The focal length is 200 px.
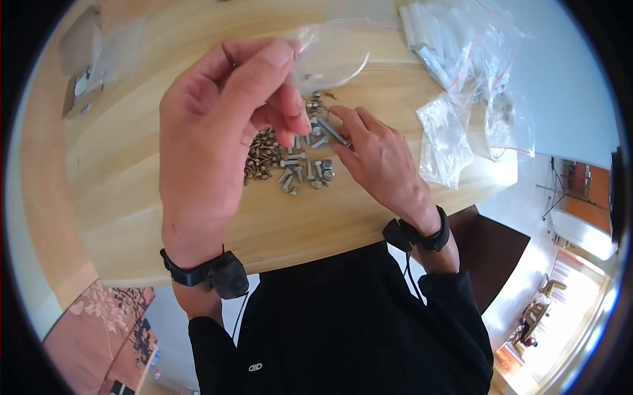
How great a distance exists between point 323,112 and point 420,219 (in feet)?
0.627

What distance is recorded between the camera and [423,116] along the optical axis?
267mm

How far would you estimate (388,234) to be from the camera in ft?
0.906

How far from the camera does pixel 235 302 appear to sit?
36.4 cm

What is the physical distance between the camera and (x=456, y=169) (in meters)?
0.309

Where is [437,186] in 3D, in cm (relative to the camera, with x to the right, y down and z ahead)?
(21.7, -1.9, 31.4)

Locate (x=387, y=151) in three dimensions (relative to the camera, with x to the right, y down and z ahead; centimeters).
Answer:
(7.8, -4.9, 20.4)

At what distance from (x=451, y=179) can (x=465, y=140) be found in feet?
0.267

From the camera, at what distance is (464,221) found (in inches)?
28.03

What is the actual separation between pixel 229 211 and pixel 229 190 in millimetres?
15

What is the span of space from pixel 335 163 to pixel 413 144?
0.140 meters

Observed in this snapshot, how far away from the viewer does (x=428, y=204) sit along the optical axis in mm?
217

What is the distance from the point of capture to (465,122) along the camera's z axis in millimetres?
284

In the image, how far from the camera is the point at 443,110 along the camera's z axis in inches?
10.72

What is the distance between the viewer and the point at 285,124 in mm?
110

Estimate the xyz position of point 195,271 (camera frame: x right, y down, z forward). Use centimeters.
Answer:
(-11.3, 7.0, 15.8)

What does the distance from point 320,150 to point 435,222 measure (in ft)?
0.607
